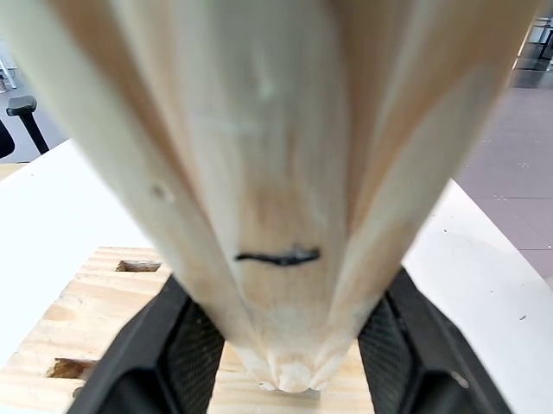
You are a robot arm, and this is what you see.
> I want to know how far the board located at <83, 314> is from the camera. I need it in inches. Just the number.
6.2
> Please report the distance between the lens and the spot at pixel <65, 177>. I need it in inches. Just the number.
13.9
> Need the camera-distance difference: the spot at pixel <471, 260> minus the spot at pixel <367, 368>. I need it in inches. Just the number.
7.4
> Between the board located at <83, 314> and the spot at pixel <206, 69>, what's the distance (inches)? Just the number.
7.3
